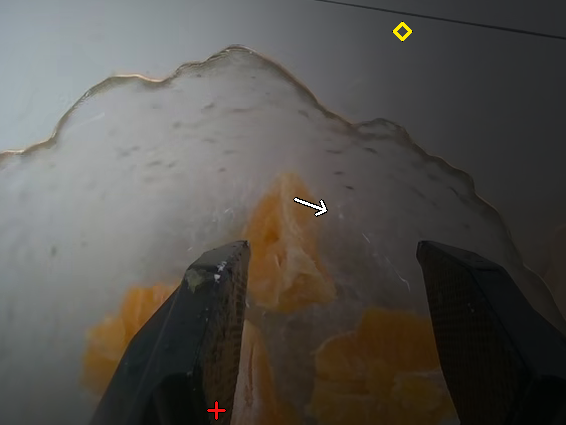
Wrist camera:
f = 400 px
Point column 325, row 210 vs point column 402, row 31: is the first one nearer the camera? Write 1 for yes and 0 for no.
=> 1
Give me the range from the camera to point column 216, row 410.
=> 6.8 centimeters
